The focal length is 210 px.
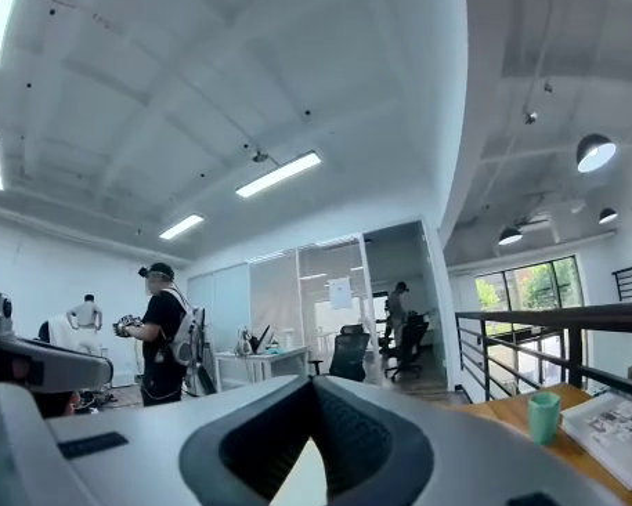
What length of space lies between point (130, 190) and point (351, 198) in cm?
411.6

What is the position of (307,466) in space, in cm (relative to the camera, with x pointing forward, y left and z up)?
(34.8, 1.8, -50.7)

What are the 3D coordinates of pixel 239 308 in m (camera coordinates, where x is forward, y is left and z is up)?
(3.663, 1.435, -1.040)

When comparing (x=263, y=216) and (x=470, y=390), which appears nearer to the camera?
(x=470, y=390)

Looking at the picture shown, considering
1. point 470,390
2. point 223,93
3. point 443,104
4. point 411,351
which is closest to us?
point 443,104

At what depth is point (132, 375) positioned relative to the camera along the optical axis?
9.651ft

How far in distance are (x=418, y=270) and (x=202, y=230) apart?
5420 millimetres

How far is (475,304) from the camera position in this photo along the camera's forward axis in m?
4.470

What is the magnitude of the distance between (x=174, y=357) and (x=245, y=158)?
114.93 inches

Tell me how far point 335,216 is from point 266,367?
94.43 inches

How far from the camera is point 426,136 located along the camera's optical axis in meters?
2.075

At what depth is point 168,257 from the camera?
13.418ft

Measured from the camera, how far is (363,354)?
2263 mm

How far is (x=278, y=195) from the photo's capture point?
12.721 ft

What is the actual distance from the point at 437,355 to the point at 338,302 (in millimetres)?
1862

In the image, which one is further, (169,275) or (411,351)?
(411,351)

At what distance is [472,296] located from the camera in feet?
14.897

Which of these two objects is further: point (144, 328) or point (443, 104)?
point (443, 104)

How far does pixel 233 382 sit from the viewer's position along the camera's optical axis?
3276mm

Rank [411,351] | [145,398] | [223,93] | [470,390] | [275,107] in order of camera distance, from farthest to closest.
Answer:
[411,351] > [275,107] > [223,93] > [470,390] > [145,398]

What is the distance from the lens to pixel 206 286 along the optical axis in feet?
13.785

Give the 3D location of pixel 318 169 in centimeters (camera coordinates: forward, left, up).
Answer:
(341.5, -4.8, 141.6)

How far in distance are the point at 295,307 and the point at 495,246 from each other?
5.104 m
